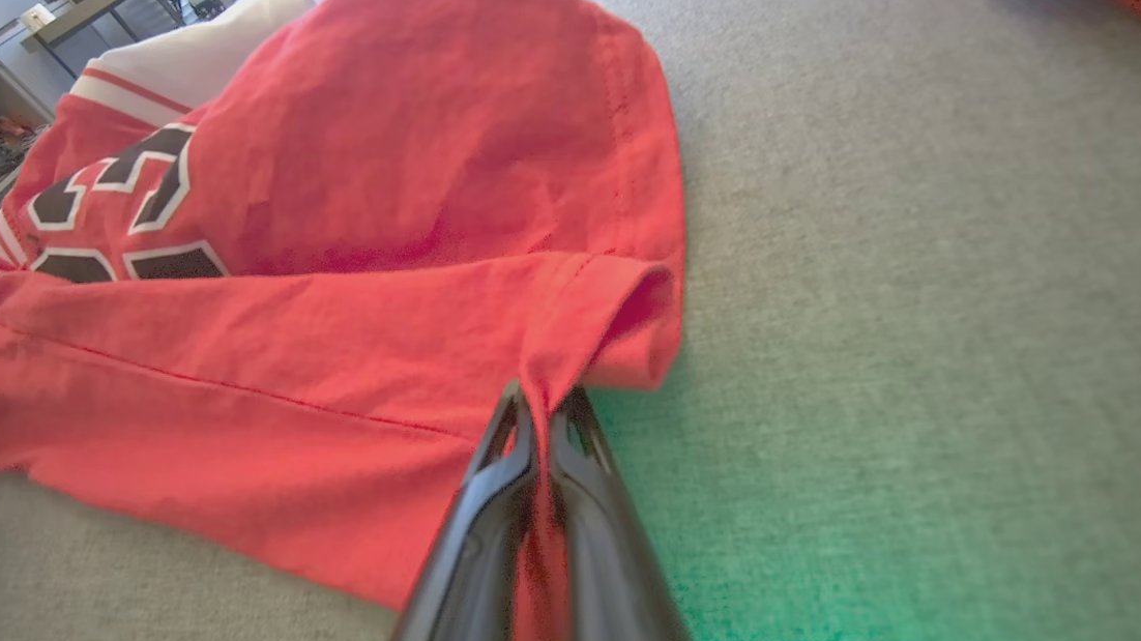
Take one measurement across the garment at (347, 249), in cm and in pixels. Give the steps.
True size ≈ 21.0 cm
Endpoints: (66, 492), (615, 18)
Size in the image = √((615 - 66)² + (492 - 18)²) = 725 px
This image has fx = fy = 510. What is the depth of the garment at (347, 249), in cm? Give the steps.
Distance = focal length × true size / size in the image = 510 × 21.0 / 725 = 14.8 cm
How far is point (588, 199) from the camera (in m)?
0.132
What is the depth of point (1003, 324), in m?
0.091
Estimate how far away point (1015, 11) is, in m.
0.129
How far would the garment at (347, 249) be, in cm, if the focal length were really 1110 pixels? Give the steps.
Distance = focal length × true size / size in the image = 1110 × 21.0 / 725 = 32.2 cm
